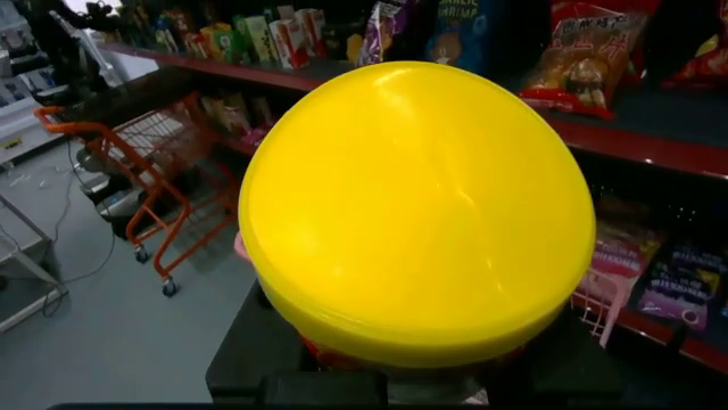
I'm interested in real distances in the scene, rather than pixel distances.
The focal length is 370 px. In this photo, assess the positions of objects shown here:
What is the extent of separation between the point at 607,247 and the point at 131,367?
1813mm

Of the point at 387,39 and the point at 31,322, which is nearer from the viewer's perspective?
the point at 387,39

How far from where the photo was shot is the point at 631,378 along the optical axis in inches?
39.77

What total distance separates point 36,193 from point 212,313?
2.34 m

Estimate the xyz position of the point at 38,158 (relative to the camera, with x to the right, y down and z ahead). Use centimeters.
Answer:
(-296.5, -44.0, 334.1)

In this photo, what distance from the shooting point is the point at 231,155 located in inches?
92.34

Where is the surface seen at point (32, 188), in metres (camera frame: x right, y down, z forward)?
(-2.672, -0.152, 2.959)

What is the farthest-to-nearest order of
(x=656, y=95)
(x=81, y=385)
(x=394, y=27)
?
(x=81, y=385), (x=394, y=27), (x=656, y=95)

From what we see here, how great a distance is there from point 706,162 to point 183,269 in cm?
199.9

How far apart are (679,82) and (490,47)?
0.34 meters

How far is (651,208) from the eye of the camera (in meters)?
0.90

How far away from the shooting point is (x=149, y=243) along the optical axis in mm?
2063

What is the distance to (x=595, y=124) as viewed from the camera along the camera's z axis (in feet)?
1.98

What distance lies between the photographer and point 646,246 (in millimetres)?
834

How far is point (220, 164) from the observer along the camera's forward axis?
7.654 ft

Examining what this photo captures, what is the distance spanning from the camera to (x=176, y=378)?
147.9cm

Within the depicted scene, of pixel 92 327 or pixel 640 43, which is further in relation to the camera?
pixel 92 327
